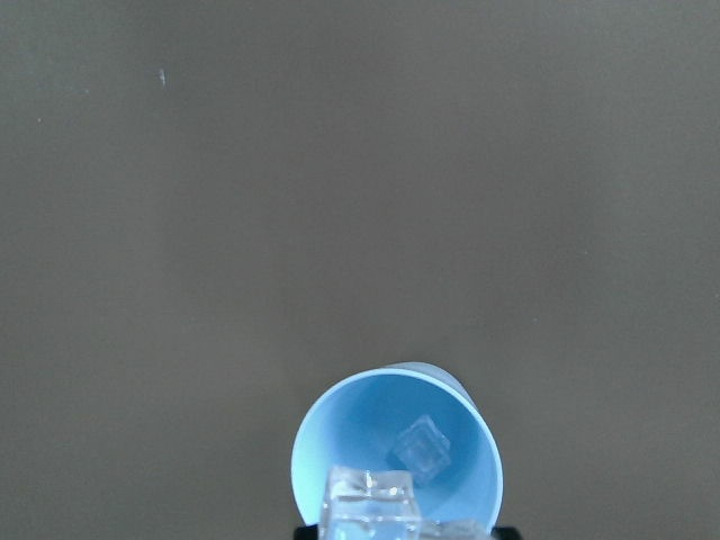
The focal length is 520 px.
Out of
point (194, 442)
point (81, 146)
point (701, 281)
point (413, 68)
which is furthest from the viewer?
point (81, 146)

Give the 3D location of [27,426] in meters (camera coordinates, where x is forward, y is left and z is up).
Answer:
(0.319, 0.206, -0.098)

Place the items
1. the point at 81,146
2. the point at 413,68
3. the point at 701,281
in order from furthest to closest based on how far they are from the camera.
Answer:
the point at 81,146 → the point at 413,68 → the point at 701,281

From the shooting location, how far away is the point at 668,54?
0.244 metres

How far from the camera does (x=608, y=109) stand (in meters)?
0.250

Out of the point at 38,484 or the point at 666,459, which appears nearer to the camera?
the point at 666,459

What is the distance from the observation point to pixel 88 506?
0.309 m

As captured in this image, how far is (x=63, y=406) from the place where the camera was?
0.314m

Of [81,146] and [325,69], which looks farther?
[81,146]

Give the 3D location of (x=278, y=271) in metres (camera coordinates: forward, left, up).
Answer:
(0.285, 0.045, -0.002)

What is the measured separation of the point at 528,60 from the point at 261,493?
0.874 ft

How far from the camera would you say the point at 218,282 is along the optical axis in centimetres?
29.3

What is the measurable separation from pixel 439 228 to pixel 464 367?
0.233ft

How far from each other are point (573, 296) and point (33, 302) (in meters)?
0.312

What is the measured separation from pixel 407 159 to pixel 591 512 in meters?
0.195

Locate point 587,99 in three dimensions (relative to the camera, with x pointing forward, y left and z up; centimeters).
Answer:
(25.2, -11.0, 8.2)

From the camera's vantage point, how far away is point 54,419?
315mm

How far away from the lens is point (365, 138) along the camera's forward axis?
0.276m

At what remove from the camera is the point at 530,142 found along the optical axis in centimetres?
25.7

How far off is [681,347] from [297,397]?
190mm

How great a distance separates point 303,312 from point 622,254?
16.2 centimetres

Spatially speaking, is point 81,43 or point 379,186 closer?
point 379,186

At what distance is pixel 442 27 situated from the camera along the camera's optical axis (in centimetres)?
26.8
